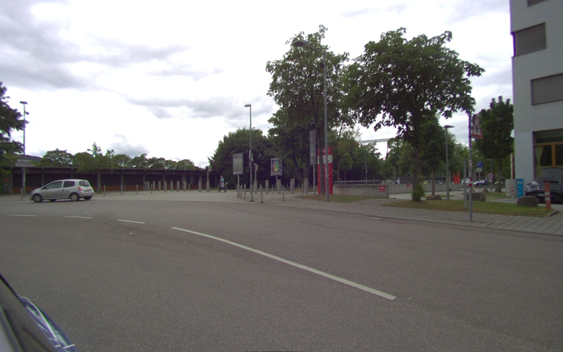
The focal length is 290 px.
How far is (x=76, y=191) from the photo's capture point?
63.8 feet

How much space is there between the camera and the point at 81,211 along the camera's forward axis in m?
13.2

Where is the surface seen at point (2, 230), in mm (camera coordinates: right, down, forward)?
(-8154, 1593, 8688)

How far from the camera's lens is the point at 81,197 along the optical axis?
19.9 metres

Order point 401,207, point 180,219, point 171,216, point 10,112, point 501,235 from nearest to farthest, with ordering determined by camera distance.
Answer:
point 501,235 < point 180,219 < point 171,216 < point 401,207 < point 10,112

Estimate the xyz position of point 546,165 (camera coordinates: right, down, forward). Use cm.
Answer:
(1963, -64, 2130)

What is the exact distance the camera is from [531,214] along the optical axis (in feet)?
30.2

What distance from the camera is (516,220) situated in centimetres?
830

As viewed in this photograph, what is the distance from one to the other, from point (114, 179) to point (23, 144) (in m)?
11.1

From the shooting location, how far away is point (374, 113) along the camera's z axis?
12851 millimetres

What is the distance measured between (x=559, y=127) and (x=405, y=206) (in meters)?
17.6

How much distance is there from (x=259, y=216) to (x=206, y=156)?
4736 cm

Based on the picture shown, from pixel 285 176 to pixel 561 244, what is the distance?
49.0 m

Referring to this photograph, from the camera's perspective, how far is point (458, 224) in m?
8.19

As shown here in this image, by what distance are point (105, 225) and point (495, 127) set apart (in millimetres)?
35403

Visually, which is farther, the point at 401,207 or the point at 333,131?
the point at 333,131

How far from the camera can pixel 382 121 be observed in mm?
14037

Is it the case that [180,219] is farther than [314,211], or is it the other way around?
[314,211]

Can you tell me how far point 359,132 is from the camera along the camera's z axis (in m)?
43.3

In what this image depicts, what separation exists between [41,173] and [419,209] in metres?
43.9

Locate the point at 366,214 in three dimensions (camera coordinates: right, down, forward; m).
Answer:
(3.31, 1.41, 10.82)

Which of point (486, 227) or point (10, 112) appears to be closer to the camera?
point (486, 227)

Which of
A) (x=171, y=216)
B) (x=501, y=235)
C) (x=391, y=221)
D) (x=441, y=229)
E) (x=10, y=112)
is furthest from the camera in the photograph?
(x=10, y=112)
